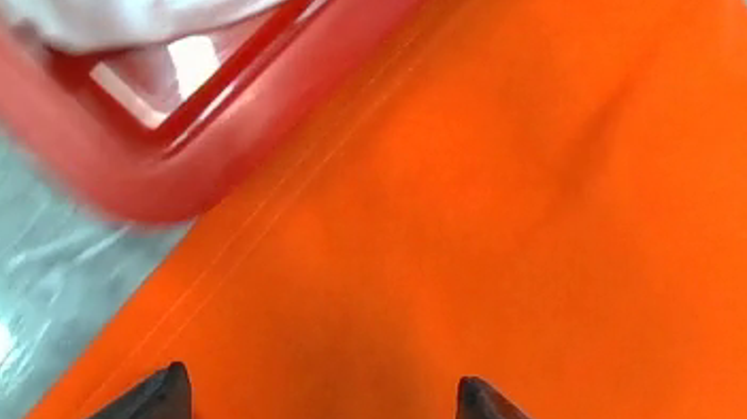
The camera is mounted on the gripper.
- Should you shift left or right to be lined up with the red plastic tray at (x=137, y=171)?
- Left.
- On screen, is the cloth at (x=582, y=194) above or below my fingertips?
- Above.
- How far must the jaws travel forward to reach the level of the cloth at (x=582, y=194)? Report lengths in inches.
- About 4.5 in.
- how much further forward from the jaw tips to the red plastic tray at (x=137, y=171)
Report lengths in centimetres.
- About 4.1 cm.
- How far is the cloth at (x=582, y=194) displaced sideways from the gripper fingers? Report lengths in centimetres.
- Right: 7.7 cm.
